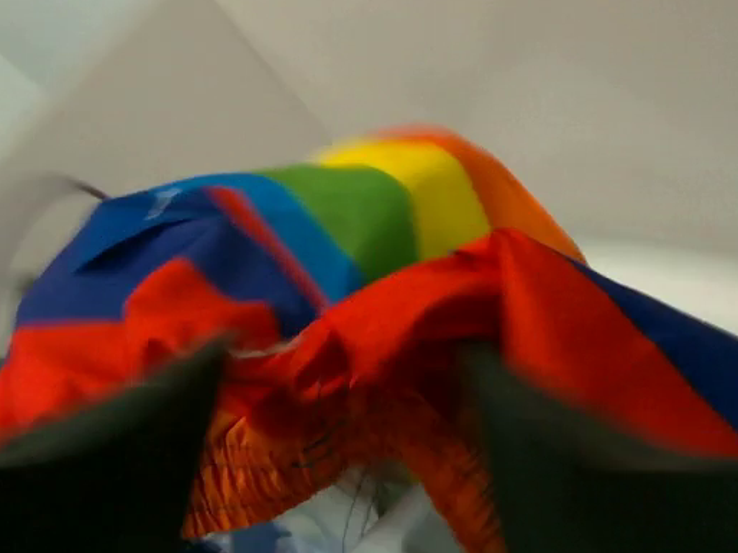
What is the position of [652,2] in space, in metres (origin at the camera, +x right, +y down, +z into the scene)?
(0.216, -0.209, 0.424)

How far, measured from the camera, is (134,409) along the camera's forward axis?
9.0 centimetres

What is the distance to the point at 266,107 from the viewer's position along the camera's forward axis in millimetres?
861

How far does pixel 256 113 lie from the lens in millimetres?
852

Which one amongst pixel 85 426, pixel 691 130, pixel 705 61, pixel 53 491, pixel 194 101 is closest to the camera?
pixel 53 491

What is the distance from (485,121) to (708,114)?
0.248 m

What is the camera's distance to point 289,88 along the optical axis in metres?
0.868

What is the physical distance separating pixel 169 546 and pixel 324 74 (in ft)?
2.498

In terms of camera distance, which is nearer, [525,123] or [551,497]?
[551,497]

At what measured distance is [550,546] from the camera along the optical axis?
0.067 meters

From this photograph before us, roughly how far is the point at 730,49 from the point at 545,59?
0.157m

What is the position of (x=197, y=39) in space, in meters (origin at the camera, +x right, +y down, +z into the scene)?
(-0.237, -0.327, 0.770)

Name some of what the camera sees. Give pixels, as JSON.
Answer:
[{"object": "shorts", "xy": [371, 301]}]

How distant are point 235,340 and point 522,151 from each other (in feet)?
2.034

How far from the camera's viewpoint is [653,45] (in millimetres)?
458

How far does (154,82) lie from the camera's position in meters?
0.744

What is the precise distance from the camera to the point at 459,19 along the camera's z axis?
54.7 cm

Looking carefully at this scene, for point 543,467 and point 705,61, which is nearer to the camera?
point 543,467
